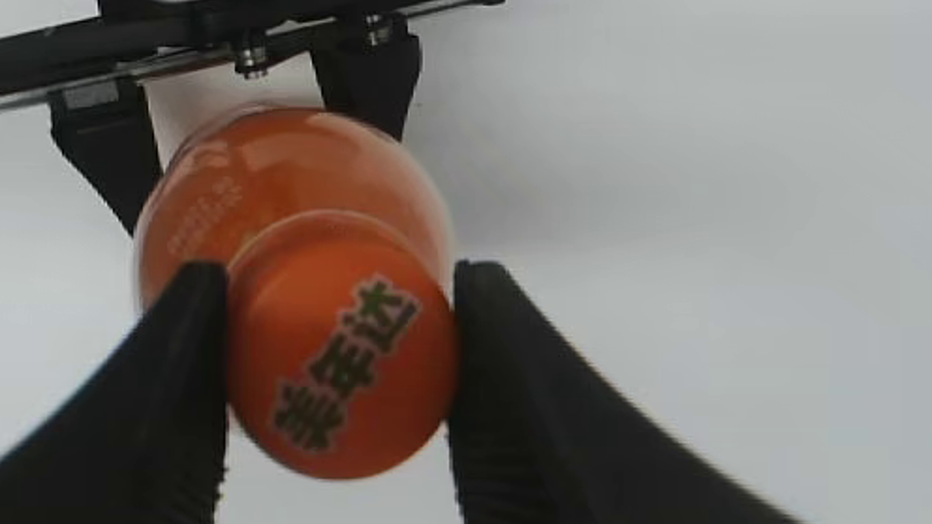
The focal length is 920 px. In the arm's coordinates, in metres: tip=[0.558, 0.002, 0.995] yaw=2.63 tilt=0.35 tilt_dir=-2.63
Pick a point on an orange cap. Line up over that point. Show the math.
Orange cap: at (344, 346)
Where the gripper would land: (343, 334)
Error right in the image ≈ -0.003 m
Error up in the image ≈ 0.004 m
Image right, in the arm's axes = (cos(yaw), sin(yaw)) = (cos(2.63), sin(2.63)) = (-0.872, 0.490)
Image up, in the arm's axes = (-sin(yaw), cos(yaw)) = (-0.490, -0.872)
Move = error right × image right + error up × image up = -0.003 × (-0.872, 0.490) + 0.004 × (-0.490, -0.872) = (0.001, -0.005) m
Goal = tip + move = (0.558, 0.002) + (0.001, -0.005) = (0.559, -0.003) m
Distance to move = √(0.001² + (-0.005)²) = 0.005 m
Lined up to begin with (within 0.02 m)? 0.005 < 0.02, so yes
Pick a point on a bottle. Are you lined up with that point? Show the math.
Bottle: at (324, 222)
Where the gripper would land: (343, 334)
Error right in the image ≈ -0.003 m
Error up in the image ≈ 0.016 m
Image right, in the arm's axes = (cos(yaw), sin(yaw)) = (cos(2.63), sin(2.63)) = (-0.872, 0.490)
Image up, in the arm's axes = (-sin(yaw), cos(yaw)) = (-0.490, -0.872)
Move = error right × image right + error up × image up = -0.003 × (-0.872, 0.490) + 0.016 × (-0.490, -0.872) = (-0.005, -0.015) m
Goal = tip + move = (0.558, 0.002) + (-0.005, -0.015) = (0.553, -0.013) m
Distance to move = √((-0.005)² + (-0.015)²) = 0.016 m
Lined up (within 0.02 m)? 0.016 < 0.02, so yes
